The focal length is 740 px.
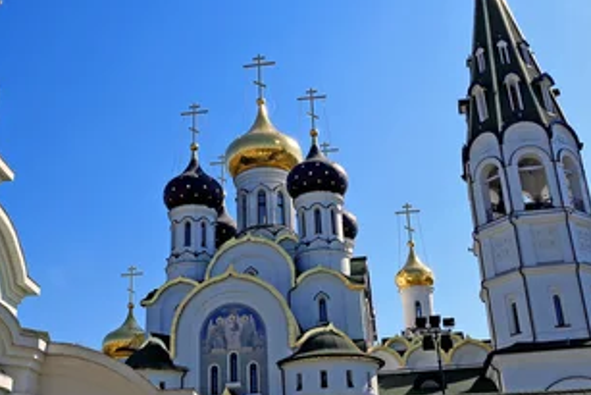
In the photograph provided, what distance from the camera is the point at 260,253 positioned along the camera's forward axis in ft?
94.8

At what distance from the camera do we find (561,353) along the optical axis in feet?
62.9

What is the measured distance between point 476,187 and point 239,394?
10487 millimetres

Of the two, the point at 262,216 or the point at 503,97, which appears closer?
the point at 503,97

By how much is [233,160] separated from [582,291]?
17292 mm

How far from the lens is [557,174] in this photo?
20.9 metres

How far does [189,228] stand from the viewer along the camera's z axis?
1282 inches

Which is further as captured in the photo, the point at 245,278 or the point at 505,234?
the point at 245,278

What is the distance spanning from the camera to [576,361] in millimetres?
19149

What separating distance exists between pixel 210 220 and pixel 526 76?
51.7 ft

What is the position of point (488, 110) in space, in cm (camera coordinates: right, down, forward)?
(580, -264, 2258)

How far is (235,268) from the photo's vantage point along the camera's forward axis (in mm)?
28641

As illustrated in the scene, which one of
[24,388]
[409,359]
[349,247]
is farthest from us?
[409,359]

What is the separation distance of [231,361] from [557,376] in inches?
439

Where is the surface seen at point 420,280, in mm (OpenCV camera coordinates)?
(7281, 4790, 44304)

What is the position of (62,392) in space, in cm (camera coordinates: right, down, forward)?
(-238, 198, 756)

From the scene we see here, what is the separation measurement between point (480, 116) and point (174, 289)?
46.2 feet

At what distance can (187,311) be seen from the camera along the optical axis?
2638 cm

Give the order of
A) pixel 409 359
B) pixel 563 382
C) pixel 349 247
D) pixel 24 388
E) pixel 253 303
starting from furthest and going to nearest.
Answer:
pixel 409 359 → pixel 349 247 → pixel 253 303 → pixel 563 382 → pixel 24 388

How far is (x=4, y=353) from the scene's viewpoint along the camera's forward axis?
7394 millimetres

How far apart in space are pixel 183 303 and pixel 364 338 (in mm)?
6637

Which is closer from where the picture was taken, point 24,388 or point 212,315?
point 24,388

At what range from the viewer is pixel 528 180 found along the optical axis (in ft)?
73.0
